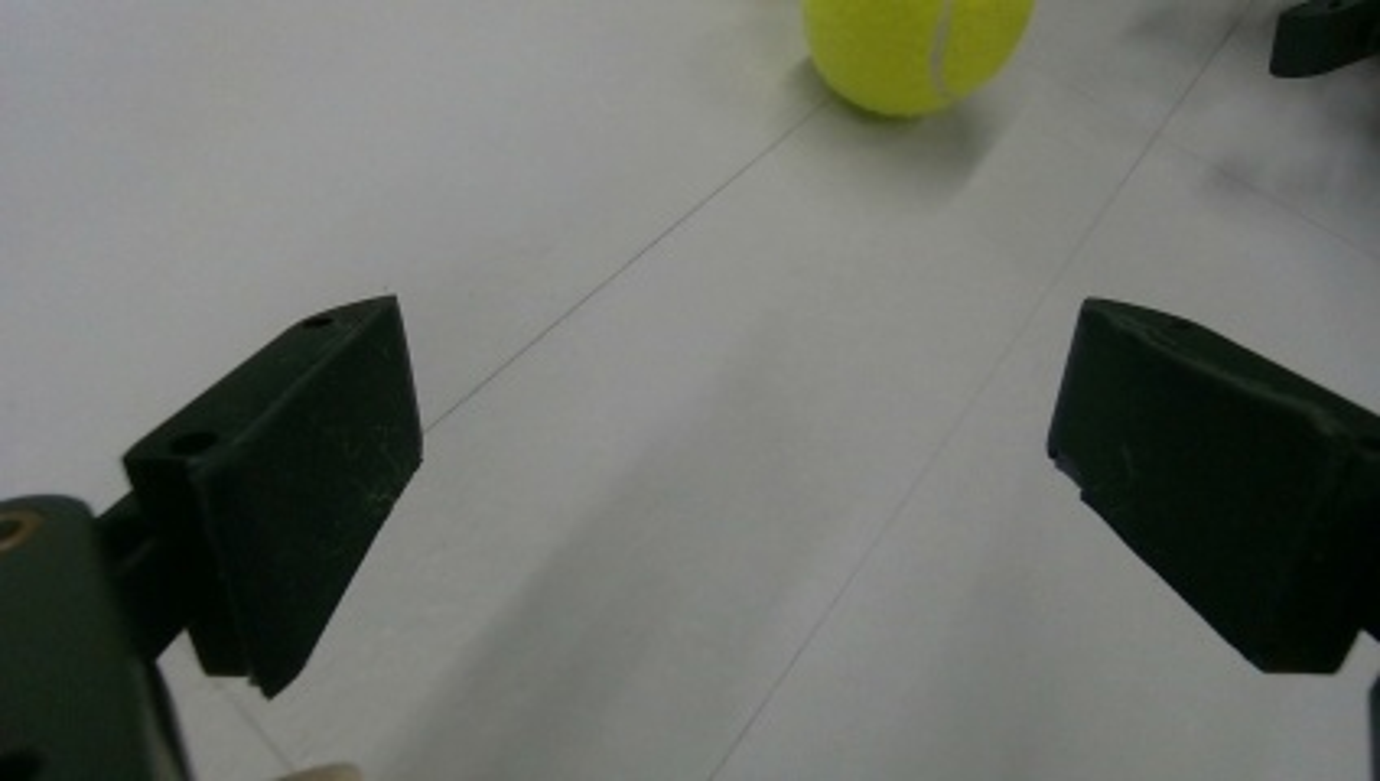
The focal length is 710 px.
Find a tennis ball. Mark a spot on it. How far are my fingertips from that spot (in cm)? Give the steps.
Where the fingertips would meet: pixel (721, 360), depth ≈ 10.8 cm
Tennis ball: pixel (906, 53), depth ≈ 19.4 cm
Forward = object depth - fingertip depth = 19.4 - 10.8 = 8.6 cm
Right of the fingertips ≈ 5.5 cm
Down from the fingertips ≈ -8.9 cm
Distance = √(forward² + right² + down²) = √(8.6² + 5.5² + (-8.9)²) = 13.5 cm
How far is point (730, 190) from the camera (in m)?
0.207
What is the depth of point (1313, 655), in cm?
6.6
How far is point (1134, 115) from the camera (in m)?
0.254
